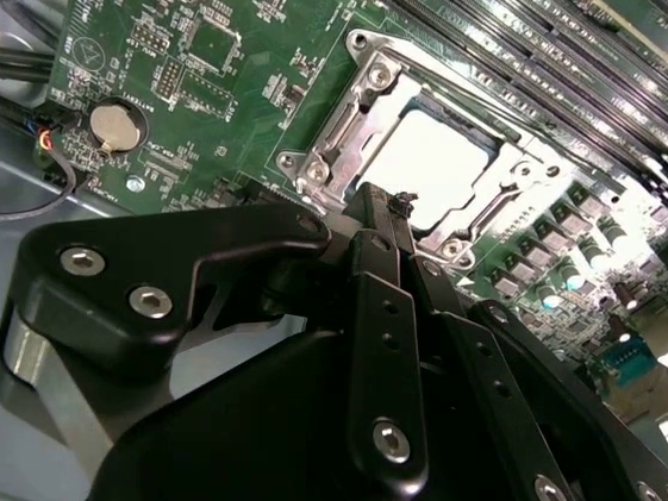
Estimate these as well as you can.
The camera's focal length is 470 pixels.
What is the distance between the camera and pixel 213,32 in mm? Roughly is fine. Just the number.
Answer:
169
how far between pixel 213,32 and pixel 270,211
Answer in mm. Roughly is fine. Just the number.
Answer:
98
Where along the depth axis is pixel 270,211, counting from the camera in mm? Roughly is fine. Just the number.
Answer:
108
